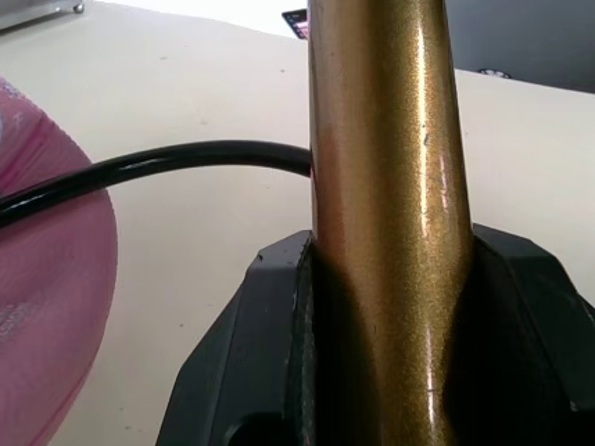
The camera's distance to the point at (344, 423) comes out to 7.4 cm.
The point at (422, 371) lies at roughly 7.2 cm from the camera.
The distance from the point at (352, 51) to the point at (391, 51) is 0.6 cm.
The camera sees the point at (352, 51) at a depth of 8.6 cm.
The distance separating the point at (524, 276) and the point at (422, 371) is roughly 1.8 cm.
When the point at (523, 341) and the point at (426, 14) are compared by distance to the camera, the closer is the point at (523, 341).
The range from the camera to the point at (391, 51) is 8.4 cm.
